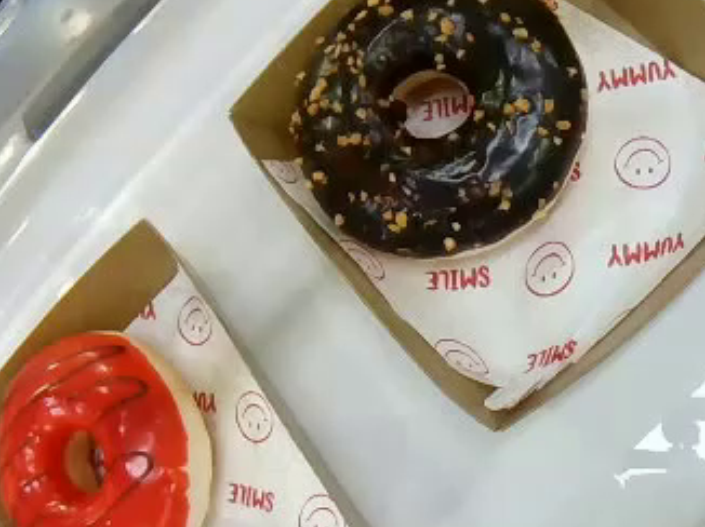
From the viewpoint of this photo, the red-iced donut at pixel column 94, row 458 is 9.7 inches away.
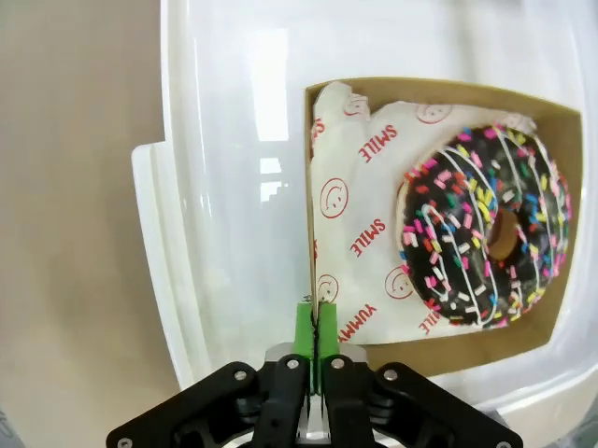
From the viewpoint of this photo, pixel column 398, row 198 is 5.9 inches away.
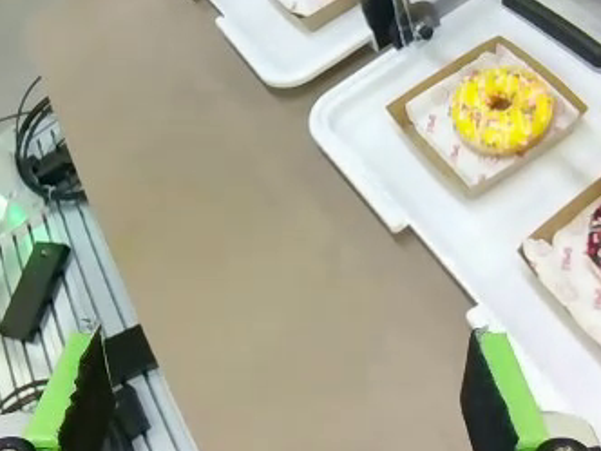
From the viewpoint of this photo, pixel column 306, row 89 is 28.0 inches away.
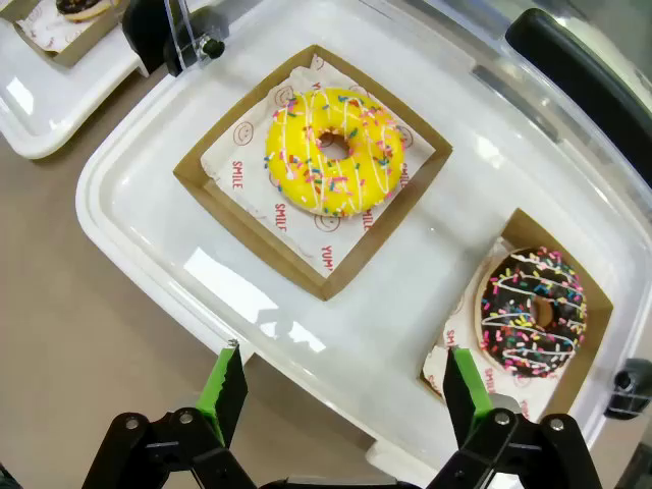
From the viewpoint of this photo, pixel column 142, row 196 is 9.6 inches away.
